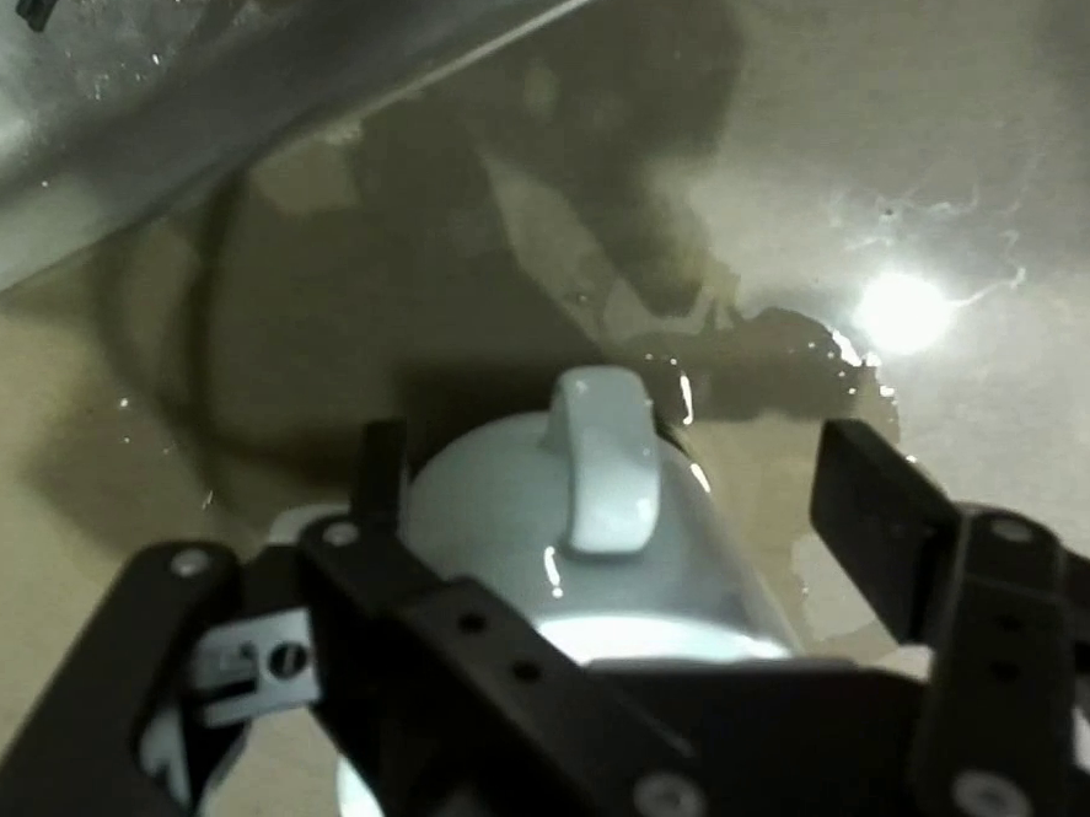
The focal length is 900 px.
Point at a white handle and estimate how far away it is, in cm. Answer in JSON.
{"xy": [601, 409], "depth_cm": 14.4}
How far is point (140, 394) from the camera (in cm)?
20.0
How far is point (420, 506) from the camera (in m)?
0.17
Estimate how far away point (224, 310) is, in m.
0.19
